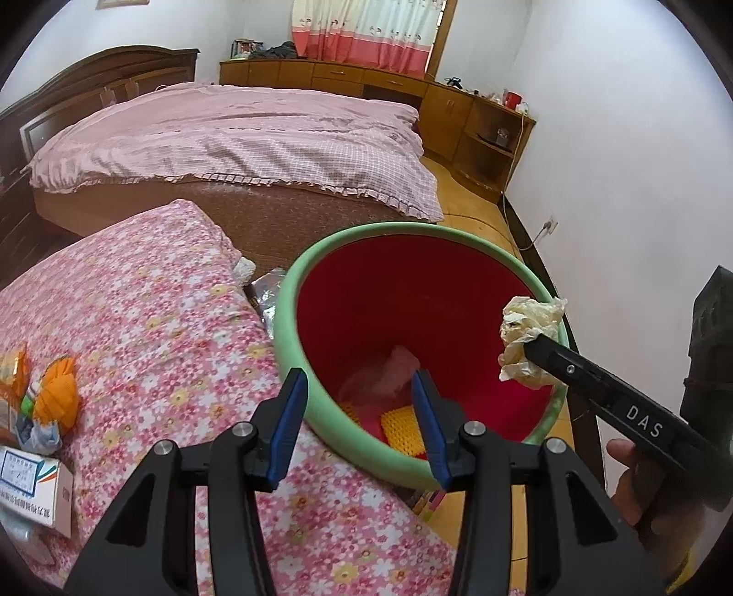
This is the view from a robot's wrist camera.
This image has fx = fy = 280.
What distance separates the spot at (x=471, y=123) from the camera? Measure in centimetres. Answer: About 191.1 centimetres.
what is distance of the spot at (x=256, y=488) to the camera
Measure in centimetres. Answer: About 6.3 centimetres.
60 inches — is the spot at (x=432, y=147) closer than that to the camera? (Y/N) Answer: N.
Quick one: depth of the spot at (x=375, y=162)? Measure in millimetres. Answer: About 571 millimetres.
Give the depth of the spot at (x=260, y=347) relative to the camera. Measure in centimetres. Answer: About 17.5 centimetres.
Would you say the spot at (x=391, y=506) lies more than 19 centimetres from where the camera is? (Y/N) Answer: N.
